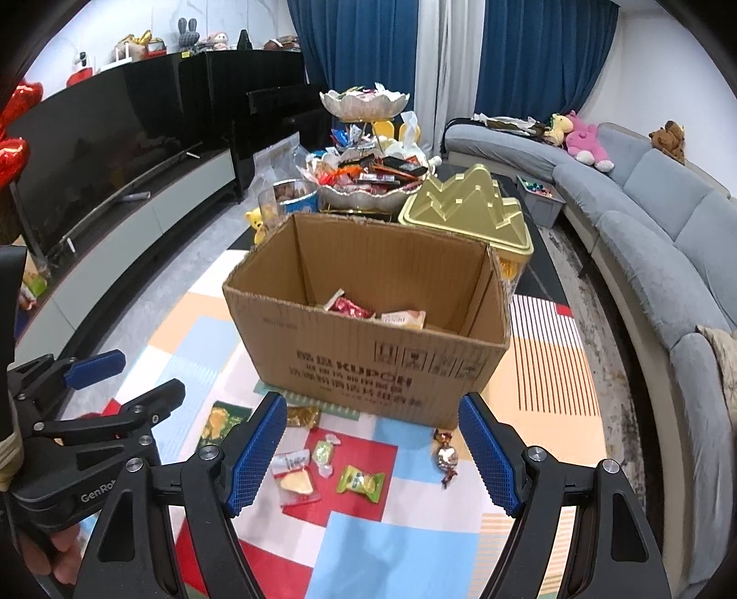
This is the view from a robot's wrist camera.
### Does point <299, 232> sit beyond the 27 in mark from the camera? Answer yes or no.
No

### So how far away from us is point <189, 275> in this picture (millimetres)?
1099 mm

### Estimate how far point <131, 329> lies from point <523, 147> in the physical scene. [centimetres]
231.9 cm

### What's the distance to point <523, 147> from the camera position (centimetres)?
137.1 cm

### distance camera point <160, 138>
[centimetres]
101.7 cm

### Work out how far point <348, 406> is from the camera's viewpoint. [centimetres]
29.1 cm

